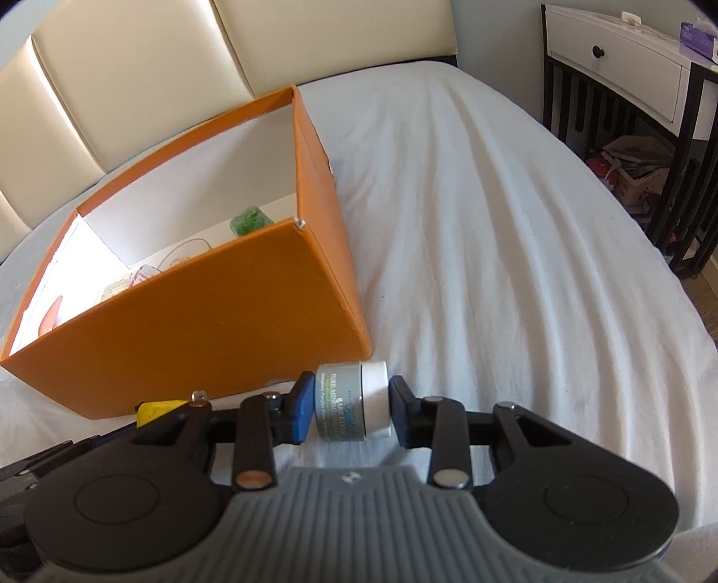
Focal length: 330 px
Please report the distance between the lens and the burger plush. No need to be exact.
not in view
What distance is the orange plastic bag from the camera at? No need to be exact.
not found
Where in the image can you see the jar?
(354, 400)
